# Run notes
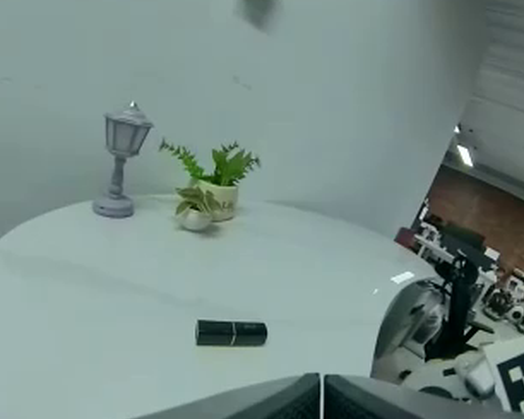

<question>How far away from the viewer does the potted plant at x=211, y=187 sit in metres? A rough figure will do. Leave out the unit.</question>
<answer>0.55</answer>
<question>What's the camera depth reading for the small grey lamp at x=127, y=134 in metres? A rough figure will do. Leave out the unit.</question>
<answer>0.42</answer>
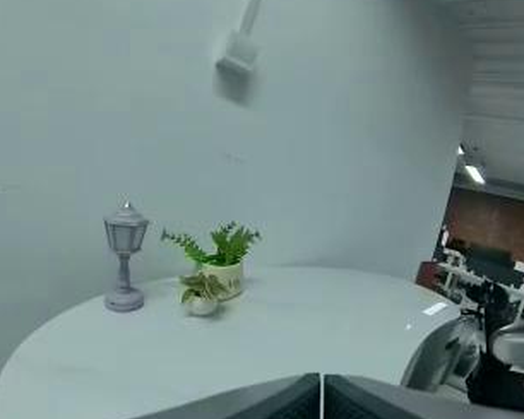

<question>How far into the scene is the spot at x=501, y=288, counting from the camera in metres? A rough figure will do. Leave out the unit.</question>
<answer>1.06</answer>
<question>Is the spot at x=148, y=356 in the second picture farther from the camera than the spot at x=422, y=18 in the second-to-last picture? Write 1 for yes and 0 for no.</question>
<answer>0</answer>
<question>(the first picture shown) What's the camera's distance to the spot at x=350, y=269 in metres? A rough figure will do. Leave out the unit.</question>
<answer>0.55</answer>
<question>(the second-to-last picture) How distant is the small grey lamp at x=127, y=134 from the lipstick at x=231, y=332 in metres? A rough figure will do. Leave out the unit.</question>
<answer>0.36</answer>
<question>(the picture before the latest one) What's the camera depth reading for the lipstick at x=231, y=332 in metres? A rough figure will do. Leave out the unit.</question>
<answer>0.25</answer>
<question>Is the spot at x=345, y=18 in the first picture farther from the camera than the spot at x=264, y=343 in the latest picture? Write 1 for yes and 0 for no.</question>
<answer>1</answer>
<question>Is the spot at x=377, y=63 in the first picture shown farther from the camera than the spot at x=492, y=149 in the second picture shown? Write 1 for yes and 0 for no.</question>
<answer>0</answer>
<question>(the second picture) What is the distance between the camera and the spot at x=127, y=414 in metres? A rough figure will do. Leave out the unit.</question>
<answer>0.24</answer>
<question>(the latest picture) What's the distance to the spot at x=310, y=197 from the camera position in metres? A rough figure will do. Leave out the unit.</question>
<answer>0.93</answer>
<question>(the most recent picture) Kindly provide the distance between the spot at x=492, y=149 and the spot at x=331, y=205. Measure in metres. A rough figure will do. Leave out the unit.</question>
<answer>4.25</answer>
